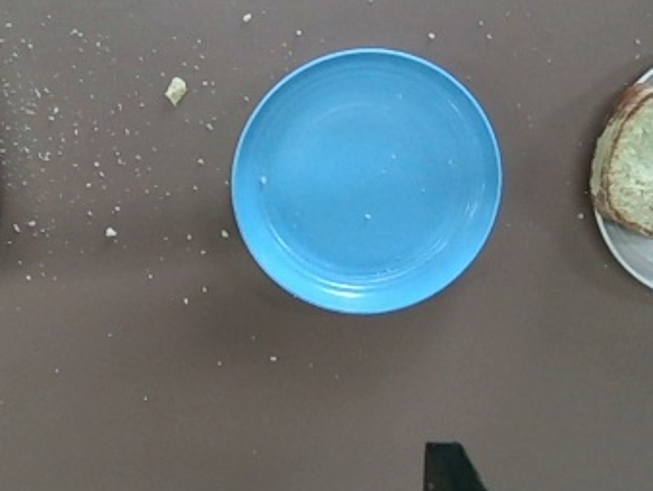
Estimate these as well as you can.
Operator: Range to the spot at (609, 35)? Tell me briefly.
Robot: About 559 mm.
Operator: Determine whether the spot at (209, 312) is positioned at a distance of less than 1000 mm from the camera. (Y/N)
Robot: Y.
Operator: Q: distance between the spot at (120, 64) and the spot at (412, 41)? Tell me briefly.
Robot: Close to 217 mm.
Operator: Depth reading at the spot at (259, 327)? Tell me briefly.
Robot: 600 mm.
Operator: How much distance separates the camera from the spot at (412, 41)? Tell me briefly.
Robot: Maybe 549 mm.
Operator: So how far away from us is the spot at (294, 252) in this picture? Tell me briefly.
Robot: 576 mm.
